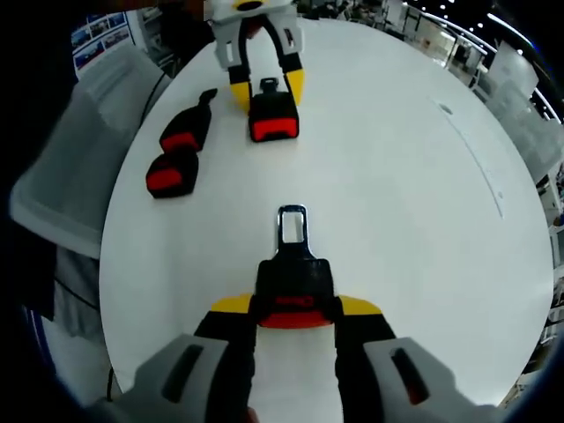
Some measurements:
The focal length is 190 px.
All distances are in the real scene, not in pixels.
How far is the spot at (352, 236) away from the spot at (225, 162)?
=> About 14.2 centimeters apart.
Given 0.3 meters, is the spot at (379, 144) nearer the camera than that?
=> Yes
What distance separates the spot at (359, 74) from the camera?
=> It's about 27.2 centimeters away.
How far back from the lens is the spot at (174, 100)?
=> 25.2 centimeters or so.
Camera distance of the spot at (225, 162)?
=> I'd say 18.0 centimeters.
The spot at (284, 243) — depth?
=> 14.0 centimeters.
